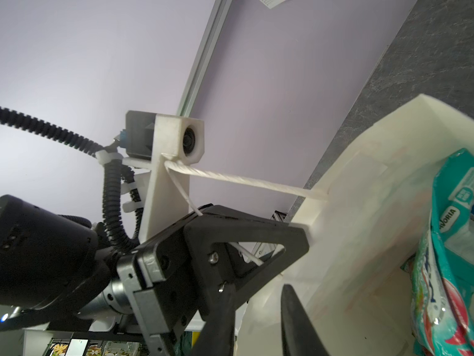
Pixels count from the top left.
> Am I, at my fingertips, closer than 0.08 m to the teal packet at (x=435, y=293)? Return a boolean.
False
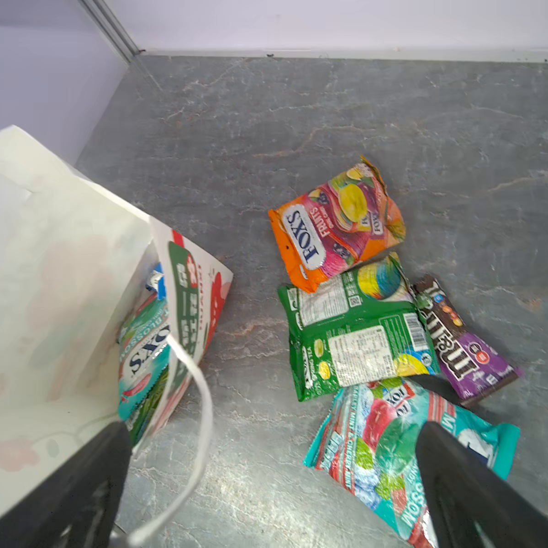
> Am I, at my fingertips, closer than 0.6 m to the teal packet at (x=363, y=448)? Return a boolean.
True
